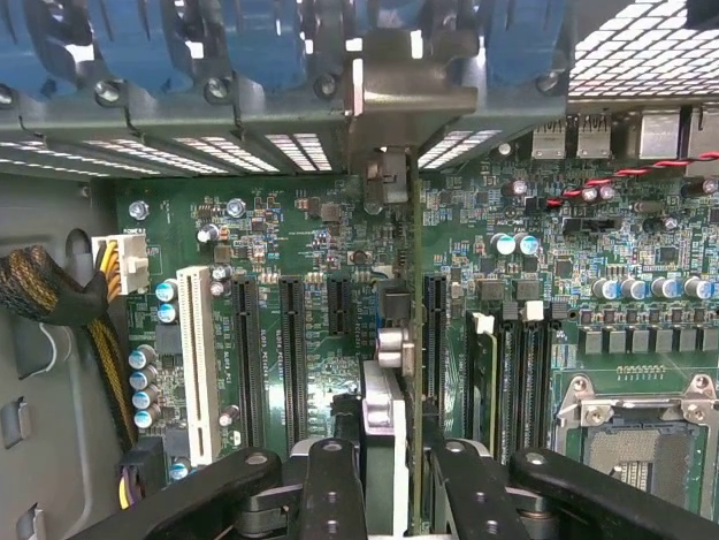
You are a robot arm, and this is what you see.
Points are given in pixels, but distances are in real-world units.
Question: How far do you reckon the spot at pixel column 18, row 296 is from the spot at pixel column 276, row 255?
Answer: 9 cm

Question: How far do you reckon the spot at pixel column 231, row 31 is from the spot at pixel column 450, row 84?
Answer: 4 cm

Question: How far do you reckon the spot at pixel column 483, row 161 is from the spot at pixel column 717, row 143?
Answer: 8 cm

